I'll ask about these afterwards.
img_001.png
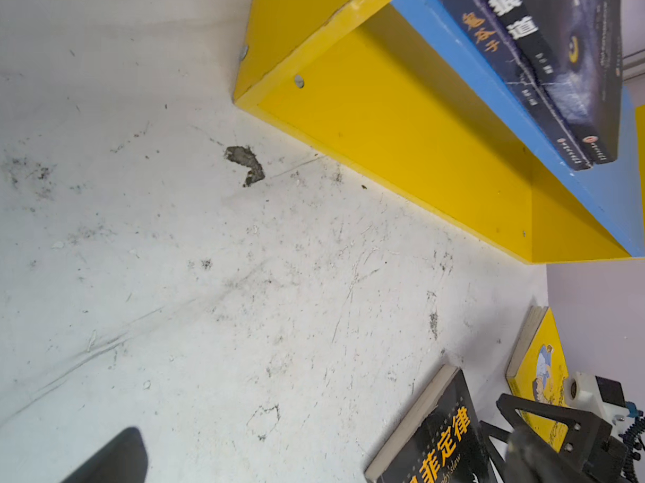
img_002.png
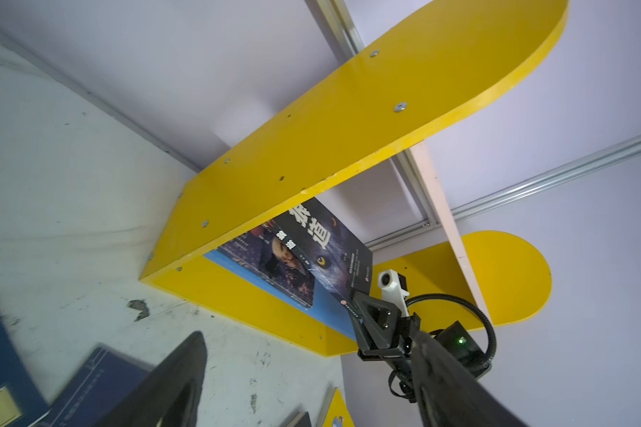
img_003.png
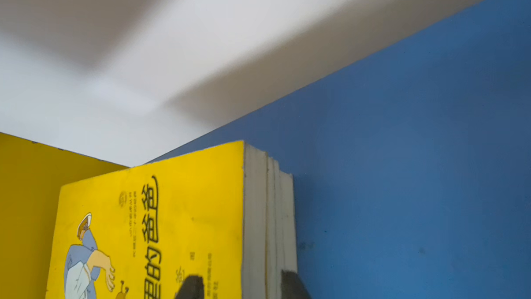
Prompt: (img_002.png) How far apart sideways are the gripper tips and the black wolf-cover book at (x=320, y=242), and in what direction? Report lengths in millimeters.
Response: Looks like 18 mm to the right.

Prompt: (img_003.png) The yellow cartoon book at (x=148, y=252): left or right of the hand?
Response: The yellow cartoon book at (x=148, y=252)? left.

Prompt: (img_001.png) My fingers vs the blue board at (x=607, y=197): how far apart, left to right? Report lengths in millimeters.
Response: That's 281 mm to the right.

